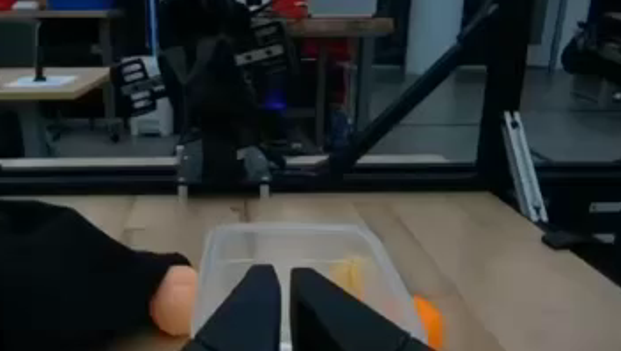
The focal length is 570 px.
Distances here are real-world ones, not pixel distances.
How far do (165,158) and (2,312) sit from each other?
0.565m

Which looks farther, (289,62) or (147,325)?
(289,62)

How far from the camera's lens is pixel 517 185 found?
30.95 inches

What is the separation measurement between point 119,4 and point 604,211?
337.7cm

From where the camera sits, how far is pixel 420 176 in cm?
84.6

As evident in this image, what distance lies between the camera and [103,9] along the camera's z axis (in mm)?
3386

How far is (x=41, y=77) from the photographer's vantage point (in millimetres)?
2439

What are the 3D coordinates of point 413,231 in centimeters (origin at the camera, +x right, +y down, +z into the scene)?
(11.7, 6.6, 69.0)

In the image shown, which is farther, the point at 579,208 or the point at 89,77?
the point at 89,77

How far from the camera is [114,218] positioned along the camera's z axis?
2.239 ft

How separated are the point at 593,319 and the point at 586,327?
0.015m

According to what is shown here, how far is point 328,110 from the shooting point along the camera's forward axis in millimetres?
3787

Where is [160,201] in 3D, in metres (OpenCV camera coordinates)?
(-0.204, 0.034, 0.751)

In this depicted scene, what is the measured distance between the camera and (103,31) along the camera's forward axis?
11.139 ft

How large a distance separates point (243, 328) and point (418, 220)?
66.1 cm

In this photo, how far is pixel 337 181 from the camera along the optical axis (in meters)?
0.814

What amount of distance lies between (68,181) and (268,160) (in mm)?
286

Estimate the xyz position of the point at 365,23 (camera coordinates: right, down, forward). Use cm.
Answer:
(22.6, -65.5, 256.8)

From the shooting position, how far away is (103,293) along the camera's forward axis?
0.375 metres

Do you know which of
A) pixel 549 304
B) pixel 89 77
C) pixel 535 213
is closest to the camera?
pixel 549 304

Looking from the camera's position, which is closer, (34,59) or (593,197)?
(593,197)

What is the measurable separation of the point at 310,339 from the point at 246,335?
0.056ft

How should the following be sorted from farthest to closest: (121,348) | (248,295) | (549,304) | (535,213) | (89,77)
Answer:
(89,77) → (535,213) → (549,304) → (121,348) → (248,295)
